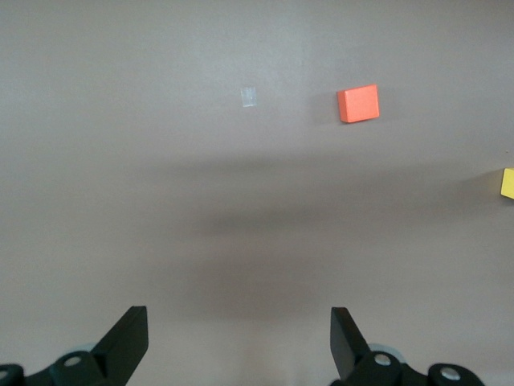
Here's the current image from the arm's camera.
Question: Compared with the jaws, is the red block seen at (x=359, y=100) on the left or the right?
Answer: Right, that's it.

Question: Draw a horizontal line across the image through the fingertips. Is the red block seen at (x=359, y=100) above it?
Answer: Yes.

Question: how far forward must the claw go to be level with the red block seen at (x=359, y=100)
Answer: Looks like 33.5 centimeters.

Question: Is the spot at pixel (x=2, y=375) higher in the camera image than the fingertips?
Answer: No.

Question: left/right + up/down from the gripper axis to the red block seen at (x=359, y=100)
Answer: It's 16.5 centimeters right and 18.2 centimeters up in the gripper's frame.

